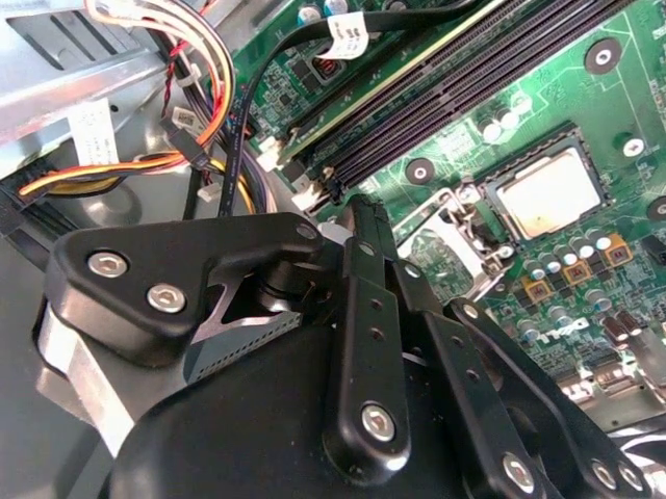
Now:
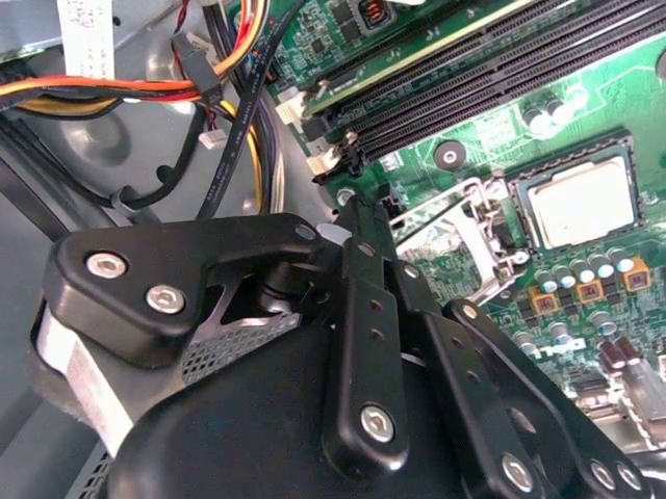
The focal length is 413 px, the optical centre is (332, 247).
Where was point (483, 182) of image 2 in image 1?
[454, 190]
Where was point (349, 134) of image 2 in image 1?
[325, 169]
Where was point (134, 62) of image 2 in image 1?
[134, 139]
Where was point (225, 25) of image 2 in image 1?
[203, 99]
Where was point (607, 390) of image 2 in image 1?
[620, 363]
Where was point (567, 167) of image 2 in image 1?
[527, 165]
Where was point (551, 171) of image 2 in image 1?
[513, 170]
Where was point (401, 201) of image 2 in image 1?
hidden
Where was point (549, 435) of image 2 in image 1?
on the gripper
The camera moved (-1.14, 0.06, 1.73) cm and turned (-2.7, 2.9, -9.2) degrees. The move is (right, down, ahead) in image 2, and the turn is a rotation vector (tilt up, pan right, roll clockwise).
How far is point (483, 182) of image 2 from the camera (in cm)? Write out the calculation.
Same point in image 1: (454, 190)
Lens distortion: small
Corrected for the turn = (454, 190) rotated by (2.7, -2.9, 9.2) degrees = (441, 190)
Disparity in x = 441 - 483 = -42 px
Pixels from centre = 441 - 332 = 109 px
Depth = (focal length · move right - pixels from centre · move ahead) / disparity = (413 · (-1.14) - 109 · 1.73) / (-42) = (-470.82 - 188.57) / (-42) = -659.39 / (-42) = 15.7 cm
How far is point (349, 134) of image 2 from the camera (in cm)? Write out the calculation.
Same point in image 1: (325, 169)
Lens distortion: small
Corrected for the turn = (325, 169) rotated by (2.7, -2.9, 9.2) degrees = (318, 147)
Disparity in x = 318 - 349 = -31 px
Pixels from centre = 318 - 332 = -14 px
Depth = (focal length · move right - pixels from centre · move ahead) / disparity = (413 · (-1.14) - (-14) · 1.73) / (-31) = (-470.82 - (-24.22)) / (-31) = -446.6 / (-31) = 14.4 cm
